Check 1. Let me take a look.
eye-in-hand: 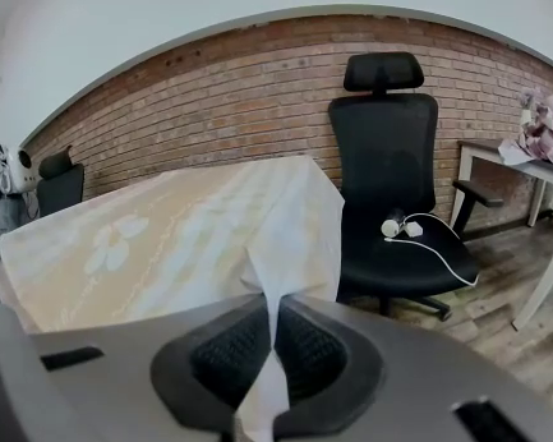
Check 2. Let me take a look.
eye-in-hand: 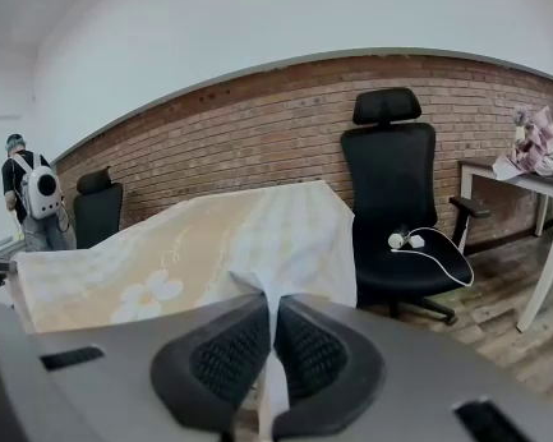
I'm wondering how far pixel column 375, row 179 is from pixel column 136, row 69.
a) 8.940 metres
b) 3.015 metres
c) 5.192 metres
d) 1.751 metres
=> d
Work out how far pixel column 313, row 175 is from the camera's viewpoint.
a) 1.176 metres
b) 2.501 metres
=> a
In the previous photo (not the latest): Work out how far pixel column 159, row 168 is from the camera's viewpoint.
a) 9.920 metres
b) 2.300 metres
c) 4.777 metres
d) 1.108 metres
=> d
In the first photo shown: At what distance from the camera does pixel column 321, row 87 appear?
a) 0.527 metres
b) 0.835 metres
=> b
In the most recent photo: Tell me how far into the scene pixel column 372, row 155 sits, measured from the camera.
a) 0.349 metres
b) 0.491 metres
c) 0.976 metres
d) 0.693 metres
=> c
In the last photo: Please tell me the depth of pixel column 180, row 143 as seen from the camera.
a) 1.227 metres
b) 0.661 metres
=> a
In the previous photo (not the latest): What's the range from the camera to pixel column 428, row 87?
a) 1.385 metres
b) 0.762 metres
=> b
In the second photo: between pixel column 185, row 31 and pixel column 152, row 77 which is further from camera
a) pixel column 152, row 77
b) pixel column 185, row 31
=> a
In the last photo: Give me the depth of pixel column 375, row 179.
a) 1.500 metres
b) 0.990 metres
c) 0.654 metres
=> b
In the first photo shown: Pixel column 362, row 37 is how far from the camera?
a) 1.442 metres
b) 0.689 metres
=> b
